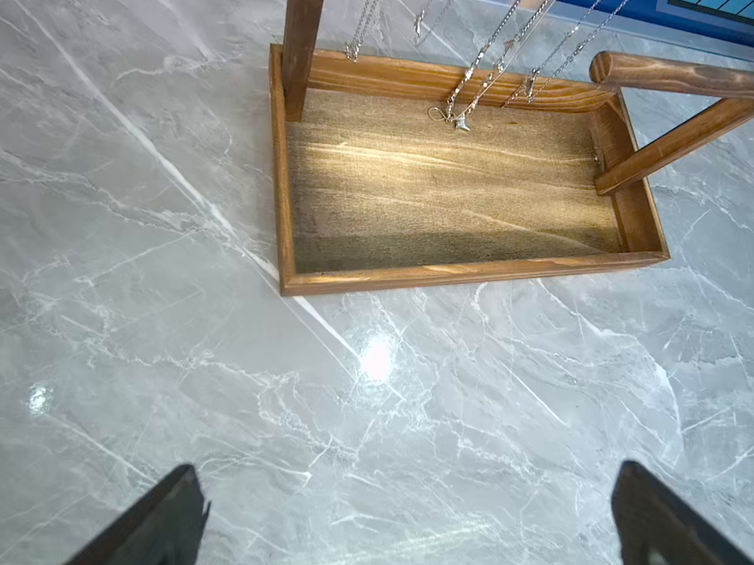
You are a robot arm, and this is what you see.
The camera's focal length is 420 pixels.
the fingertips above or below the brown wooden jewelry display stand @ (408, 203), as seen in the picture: below
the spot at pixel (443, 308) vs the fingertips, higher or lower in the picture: higher
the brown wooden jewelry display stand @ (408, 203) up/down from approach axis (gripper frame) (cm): 3 down
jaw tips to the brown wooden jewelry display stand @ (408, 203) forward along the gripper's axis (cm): 23
